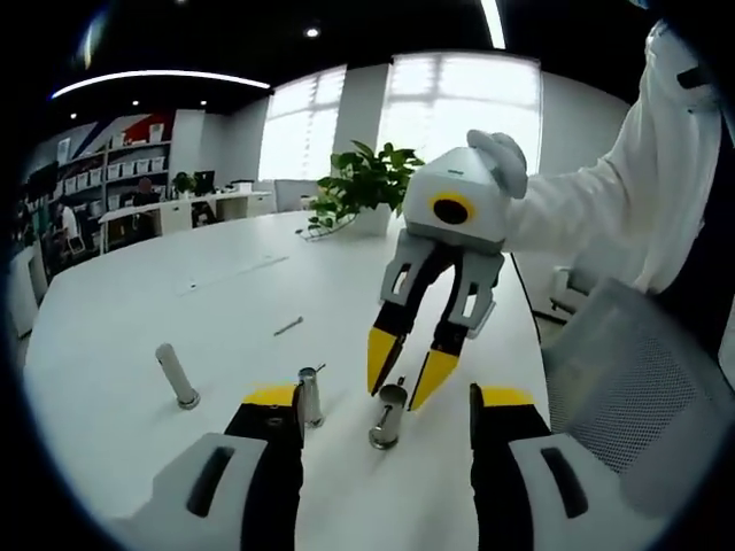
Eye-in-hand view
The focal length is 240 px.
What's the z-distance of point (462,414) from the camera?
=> 21.0 centimeters
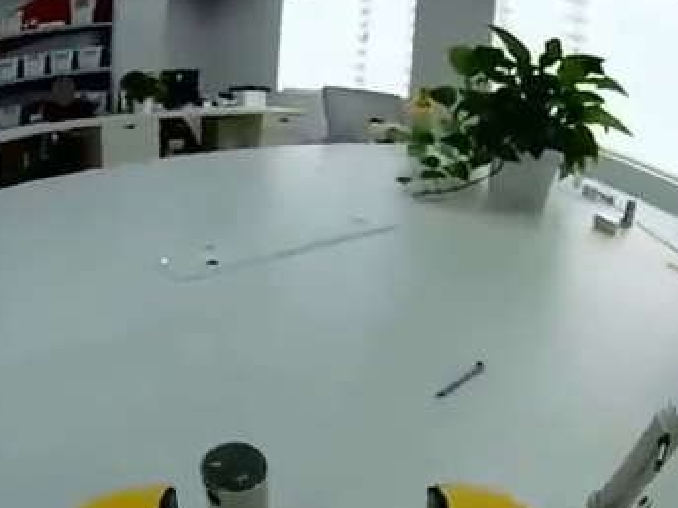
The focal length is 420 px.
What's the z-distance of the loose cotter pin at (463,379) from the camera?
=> 25.2 centimeters
